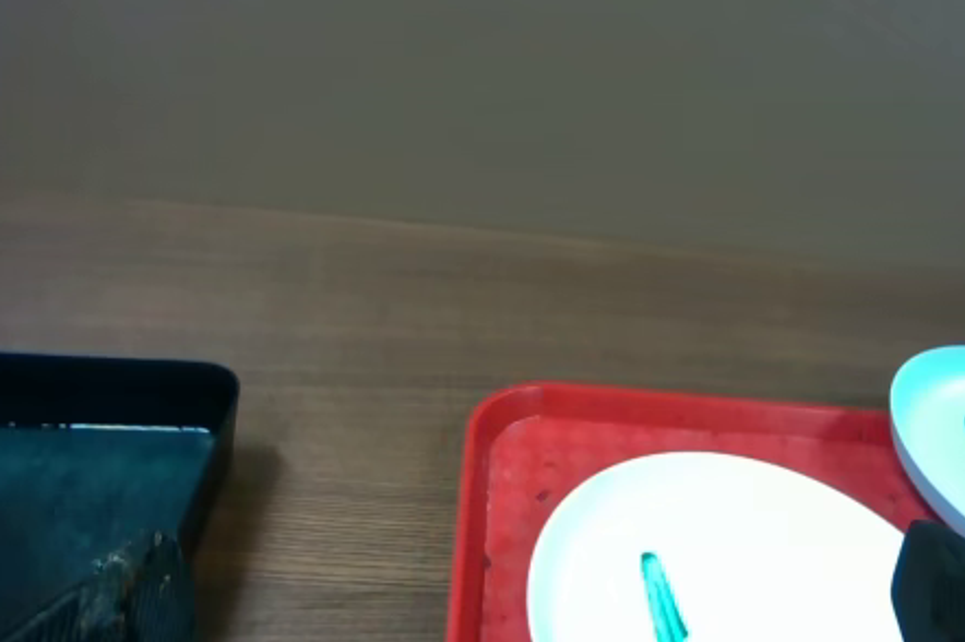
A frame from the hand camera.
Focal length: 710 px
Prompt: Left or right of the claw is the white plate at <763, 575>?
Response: Confirmed: right.

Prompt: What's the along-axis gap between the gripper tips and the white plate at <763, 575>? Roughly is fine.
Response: Roughly 16 centimeters.

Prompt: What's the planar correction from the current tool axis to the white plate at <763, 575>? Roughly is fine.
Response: Move 10 centimeters right and 17 centimeters down.

